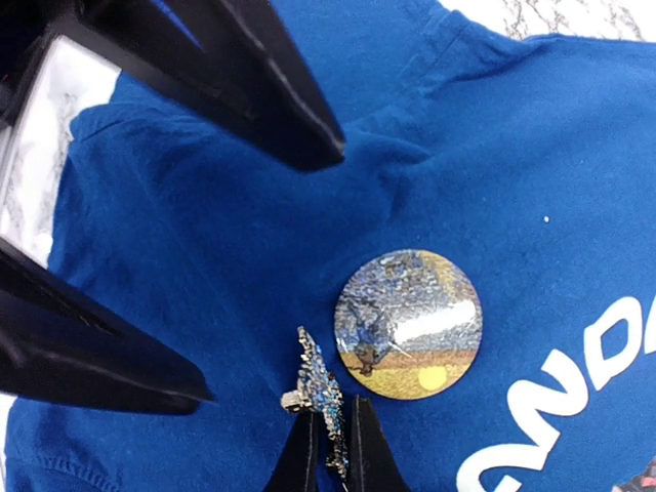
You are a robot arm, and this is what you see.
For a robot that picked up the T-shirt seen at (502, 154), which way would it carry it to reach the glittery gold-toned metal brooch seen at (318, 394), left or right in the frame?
Left

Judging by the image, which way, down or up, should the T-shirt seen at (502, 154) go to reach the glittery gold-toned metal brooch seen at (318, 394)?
Down

